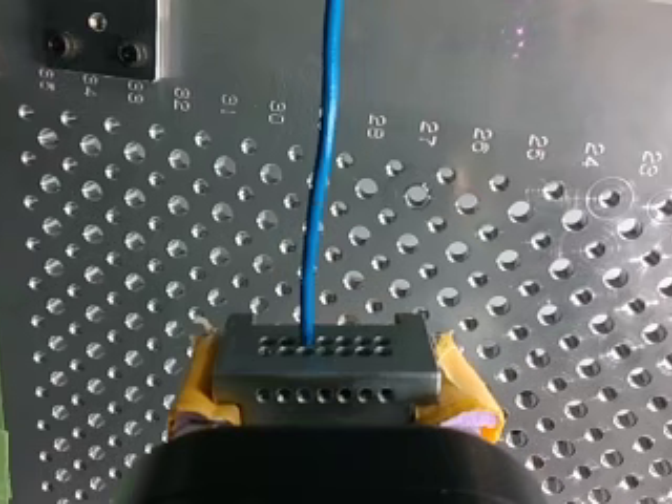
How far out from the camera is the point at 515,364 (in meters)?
0.27

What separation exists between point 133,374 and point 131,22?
0.527 feet

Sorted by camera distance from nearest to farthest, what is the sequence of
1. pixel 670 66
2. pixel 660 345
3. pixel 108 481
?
pixel 670 66
pixel 660 345
pixel 108 481

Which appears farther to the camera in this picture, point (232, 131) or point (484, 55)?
point (232, 131)

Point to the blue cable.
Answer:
(318, 190)

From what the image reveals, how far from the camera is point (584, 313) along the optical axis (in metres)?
0.26

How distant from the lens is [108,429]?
31.6 cm

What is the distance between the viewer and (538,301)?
257 millimetres

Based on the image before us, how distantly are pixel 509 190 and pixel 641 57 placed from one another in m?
0.06

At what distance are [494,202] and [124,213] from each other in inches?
6.18

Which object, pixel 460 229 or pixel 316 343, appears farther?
pixel 460 229

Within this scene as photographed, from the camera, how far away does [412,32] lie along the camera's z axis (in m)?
0.23

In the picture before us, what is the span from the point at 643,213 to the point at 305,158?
0.13 meters

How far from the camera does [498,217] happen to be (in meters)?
0.25

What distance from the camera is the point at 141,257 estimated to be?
0.926 ft

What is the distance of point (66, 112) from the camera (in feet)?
0.88

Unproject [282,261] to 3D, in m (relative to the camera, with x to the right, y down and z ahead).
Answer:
(-0.023, 0.004, 0.271)

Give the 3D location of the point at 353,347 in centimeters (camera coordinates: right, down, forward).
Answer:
(0.3, 1.8, 12.0)
